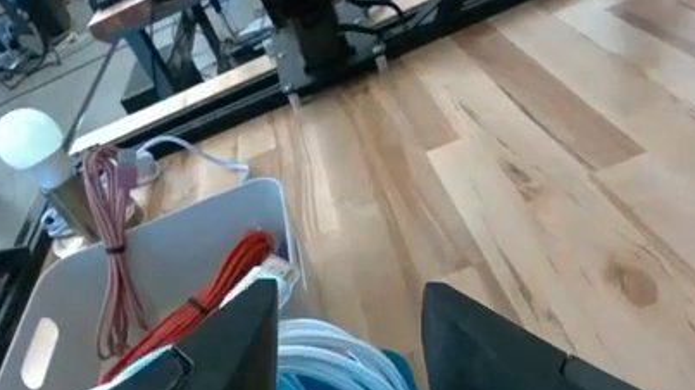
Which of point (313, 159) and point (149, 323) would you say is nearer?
point (149, 323)

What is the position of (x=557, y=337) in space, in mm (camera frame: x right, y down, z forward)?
(115, 79, 313)

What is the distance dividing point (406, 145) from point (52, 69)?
528.3 centimetres

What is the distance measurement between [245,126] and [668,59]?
427 mm

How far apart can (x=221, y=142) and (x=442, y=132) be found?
276 mm

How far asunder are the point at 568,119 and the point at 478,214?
0.396ft

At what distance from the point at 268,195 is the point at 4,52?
550.2 cm

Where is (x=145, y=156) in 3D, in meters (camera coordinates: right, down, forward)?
(-0.235, -0.045, 0.637)

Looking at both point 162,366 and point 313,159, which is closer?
point 162,366

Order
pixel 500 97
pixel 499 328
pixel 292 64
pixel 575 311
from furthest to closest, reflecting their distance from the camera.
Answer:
pixel 292 64 → pixel 500 97 → pixel 575 311 → pixel 499 328

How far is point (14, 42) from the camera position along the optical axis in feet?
15.864

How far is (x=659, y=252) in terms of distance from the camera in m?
0.335

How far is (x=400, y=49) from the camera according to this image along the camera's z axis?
2.175 feet

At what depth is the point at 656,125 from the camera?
0.421 metres

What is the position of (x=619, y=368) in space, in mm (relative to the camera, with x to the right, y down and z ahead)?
(137, 88, 288)

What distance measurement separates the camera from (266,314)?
0.089 m

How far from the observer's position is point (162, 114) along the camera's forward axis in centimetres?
77.0

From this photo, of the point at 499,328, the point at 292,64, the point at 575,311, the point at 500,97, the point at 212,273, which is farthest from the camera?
the point at 292,64

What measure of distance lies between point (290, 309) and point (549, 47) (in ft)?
1.323

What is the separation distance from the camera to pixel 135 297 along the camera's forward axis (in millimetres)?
407

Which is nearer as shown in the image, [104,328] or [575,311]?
[575,311]

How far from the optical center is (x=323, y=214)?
18.80 inches

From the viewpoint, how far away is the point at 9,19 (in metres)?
4.745
